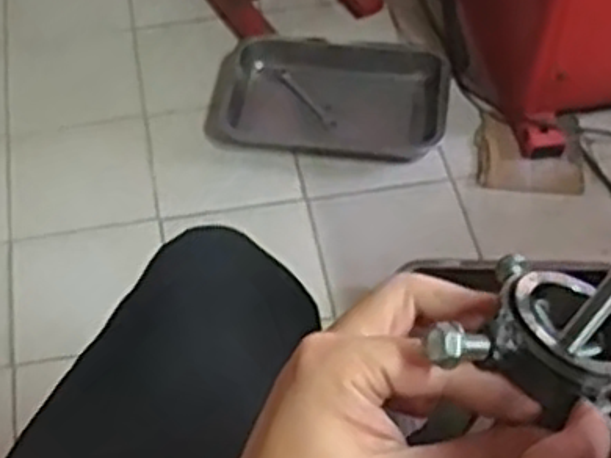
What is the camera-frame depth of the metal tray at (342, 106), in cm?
134.3
